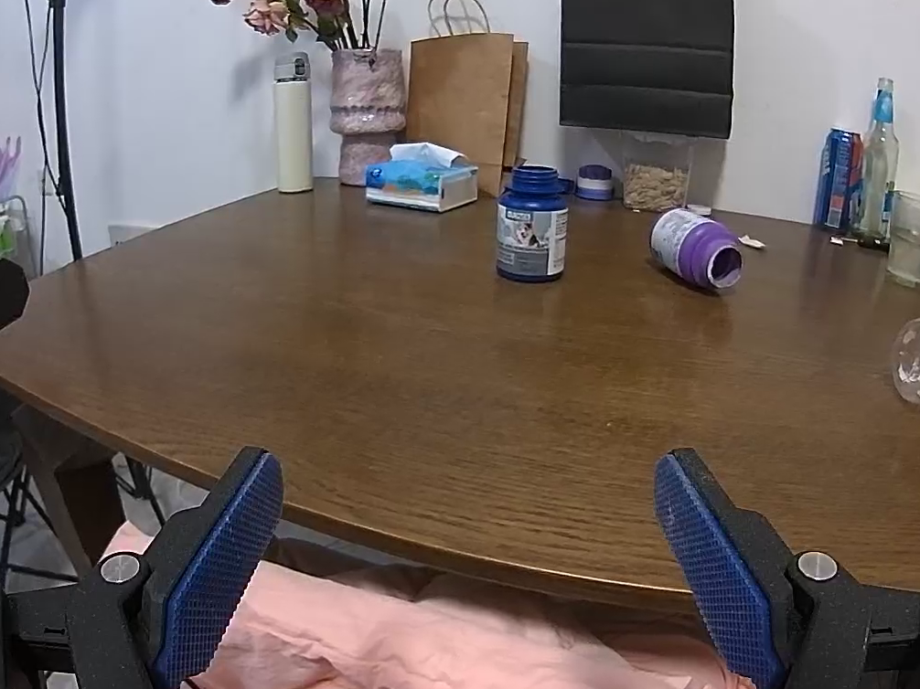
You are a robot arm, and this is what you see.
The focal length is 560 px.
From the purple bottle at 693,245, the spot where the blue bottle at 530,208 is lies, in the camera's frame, 14.9 centimeters to the left, 2.9 centimeters up and 0.1 centimeters forward.
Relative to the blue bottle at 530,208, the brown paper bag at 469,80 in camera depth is farther.
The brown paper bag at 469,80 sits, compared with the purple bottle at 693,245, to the left in the photo.
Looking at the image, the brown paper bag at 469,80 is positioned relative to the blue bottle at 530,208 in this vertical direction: up.
